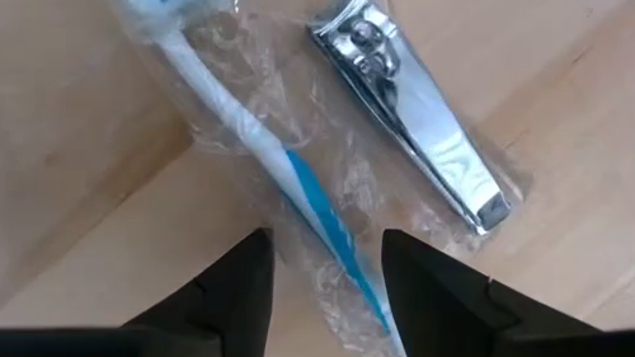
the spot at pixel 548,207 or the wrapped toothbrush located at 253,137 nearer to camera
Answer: the wrapped toothbrush located at 253,137
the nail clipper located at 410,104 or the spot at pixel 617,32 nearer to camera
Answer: the nail clipper located at 410,104
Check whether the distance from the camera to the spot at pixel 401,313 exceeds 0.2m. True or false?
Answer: false
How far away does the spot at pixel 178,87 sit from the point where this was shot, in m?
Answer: approx. 0.090m
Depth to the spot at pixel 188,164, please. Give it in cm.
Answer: approx. 9.7cm
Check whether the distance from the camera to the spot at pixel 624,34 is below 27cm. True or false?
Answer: true
